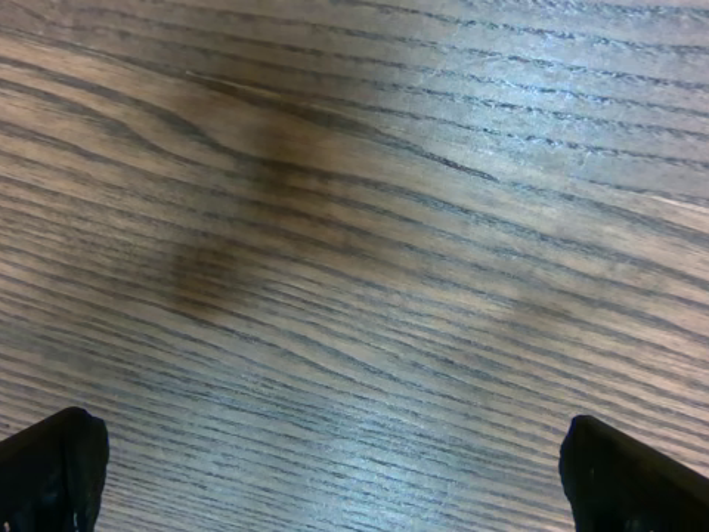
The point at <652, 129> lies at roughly 4 inches from the camera.
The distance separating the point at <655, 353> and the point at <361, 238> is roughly 3 inches.
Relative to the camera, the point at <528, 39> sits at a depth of 4 inches.
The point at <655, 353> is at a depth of 5 inches.
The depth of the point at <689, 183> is 4 inches.
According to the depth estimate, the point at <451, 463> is 5 inches from the camera.
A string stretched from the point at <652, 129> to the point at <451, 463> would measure 4 inches.
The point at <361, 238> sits 5 inches from the camera.
